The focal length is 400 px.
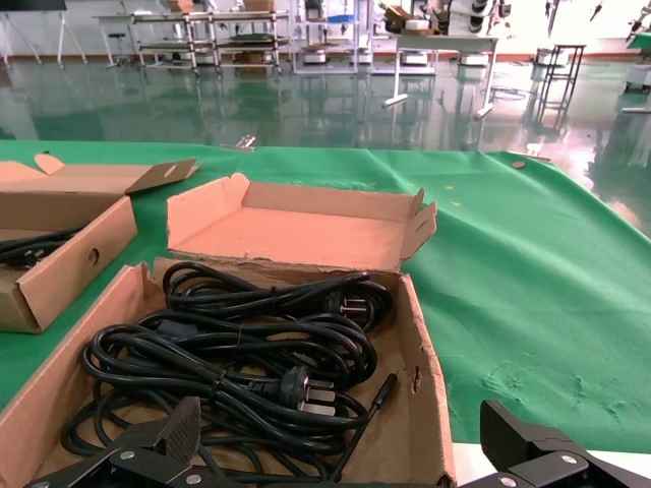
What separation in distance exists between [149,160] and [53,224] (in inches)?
9.73

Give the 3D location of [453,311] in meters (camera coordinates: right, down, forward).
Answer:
(0.115, 0.060, 0.365)

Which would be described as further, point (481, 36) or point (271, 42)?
point (271, 42)

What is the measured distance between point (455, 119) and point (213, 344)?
124.22 inches

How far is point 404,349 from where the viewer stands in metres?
0.31

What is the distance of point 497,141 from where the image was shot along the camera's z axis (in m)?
2.66

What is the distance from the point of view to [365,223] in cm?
49.3

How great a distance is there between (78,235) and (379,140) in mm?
2543

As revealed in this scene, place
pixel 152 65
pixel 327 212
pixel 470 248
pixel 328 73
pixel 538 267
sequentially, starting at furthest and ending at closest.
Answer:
pixel 152 65 → pixel 328 73 → pixel 327 212 → pixel 470 248 → pixel 538 267

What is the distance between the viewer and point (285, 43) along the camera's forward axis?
181.80 inches

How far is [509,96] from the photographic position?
139.51 inches

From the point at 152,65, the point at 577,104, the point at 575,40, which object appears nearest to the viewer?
the point at 577,104

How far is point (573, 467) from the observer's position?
0.10 meters

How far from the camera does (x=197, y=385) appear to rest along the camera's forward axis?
0.859ft

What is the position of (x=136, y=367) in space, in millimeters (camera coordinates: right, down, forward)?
(-129, 82, 267)

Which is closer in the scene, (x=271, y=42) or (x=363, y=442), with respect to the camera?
(x=363, y=442)

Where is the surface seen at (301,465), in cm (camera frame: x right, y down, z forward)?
(-1.6, 13.4, 24.2)

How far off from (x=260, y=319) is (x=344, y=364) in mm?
84

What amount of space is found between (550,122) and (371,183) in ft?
9.80

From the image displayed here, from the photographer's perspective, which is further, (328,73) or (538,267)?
(328,73)

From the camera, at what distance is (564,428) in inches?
10.41

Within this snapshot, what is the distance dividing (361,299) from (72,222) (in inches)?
14.73

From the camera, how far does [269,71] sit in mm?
4741
